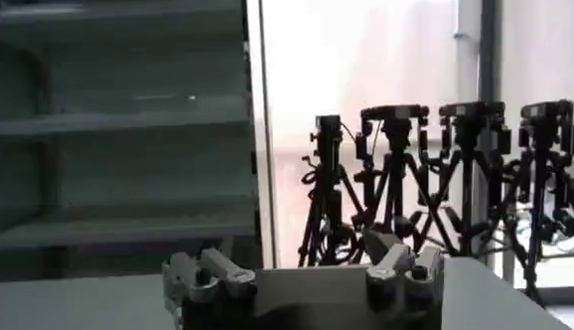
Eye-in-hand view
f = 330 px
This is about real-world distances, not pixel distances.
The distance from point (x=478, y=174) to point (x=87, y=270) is 1.66 m.
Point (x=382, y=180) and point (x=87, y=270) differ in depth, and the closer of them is point (x=382, y=180).
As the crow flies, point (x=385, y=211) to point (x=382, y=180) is 0.11 m.
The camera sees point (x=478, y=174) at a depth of 1.21 m.
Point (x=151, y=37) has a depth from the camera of 1.30 m.
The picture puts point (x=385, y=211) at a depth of 1.20 m.
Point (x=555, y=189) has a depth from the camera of 1.11 m.
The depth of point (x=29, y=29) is 1.12 m.
